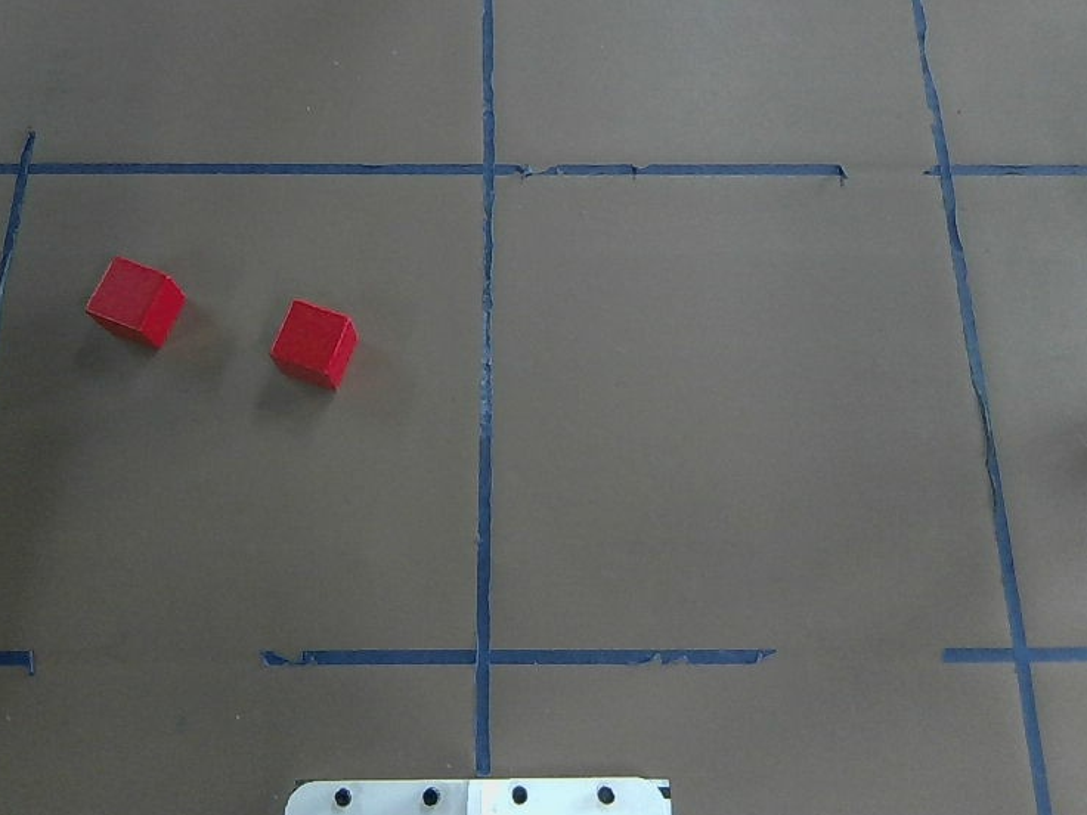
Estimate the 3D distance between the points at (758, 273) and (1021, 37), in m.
0.351
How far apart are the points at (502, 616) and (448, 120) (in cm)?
42.3
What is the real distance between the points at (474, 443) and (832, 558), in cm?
28.7
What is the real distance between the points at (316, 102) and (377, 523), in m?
0.380
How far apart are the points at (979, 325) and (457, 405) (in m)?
0.436
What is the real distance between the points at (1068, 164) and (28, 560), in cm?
91.3
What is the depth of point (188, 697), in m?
0.742
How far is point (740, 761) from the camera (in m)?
0.733
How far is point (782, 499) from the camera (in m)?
0.798
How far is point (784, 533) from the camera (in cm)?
78.9
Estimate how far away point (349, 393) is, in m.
0.828
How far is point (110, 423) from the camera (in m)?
0.818
